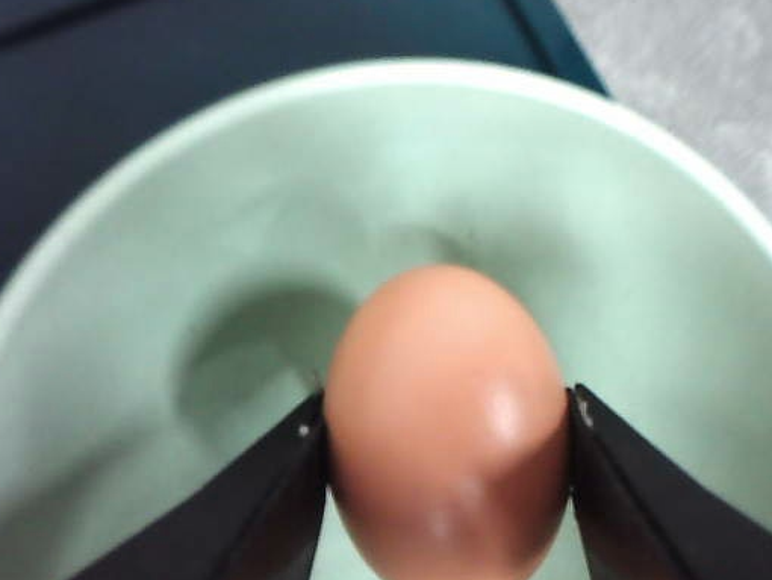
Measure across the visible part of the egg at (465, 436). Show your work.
Physical span ≈ 3.9 cm
Endpoints: (329, 436), (568, 436)
Span in pixels = 568 - 329 = 239 px
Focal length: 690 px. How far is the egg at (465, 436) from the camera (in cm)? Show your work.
Distance from the camera = focal length * physical span / span in pixels = 690 * 3.9 / 239 = 11.3 cm
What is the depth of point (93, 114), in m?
0.153
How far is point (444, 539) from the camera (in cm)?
10.3
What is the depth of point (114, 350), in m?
0.113
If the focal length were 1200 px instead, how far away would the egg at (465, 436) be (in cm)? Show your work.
Distance from the camera = focal length * physical span / span in pixels = 1200 * 3.9 / 239 = 19.6 cm
